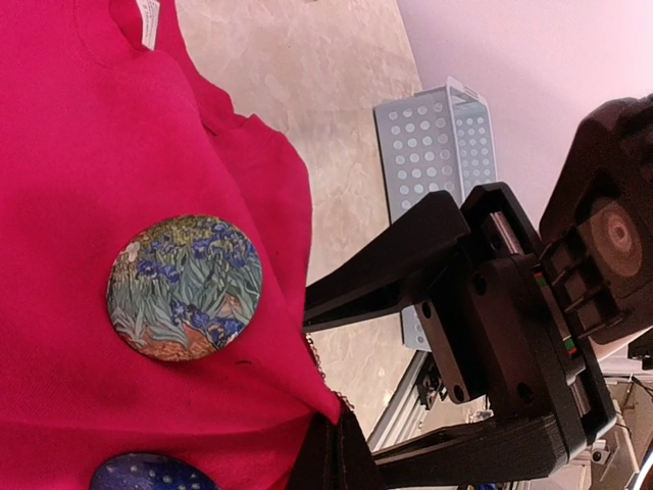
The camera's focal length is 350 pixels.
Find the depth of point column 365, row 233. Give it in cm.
32.7 cm
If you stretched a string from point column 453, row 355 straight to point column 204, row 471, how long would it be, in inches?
4.0 in
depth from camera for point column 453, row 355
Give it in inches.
5.2 in
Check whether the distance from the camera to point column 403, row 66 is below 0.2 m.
no
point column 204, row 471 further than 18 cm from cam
no
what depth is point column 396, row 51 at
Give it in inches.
15.9 in
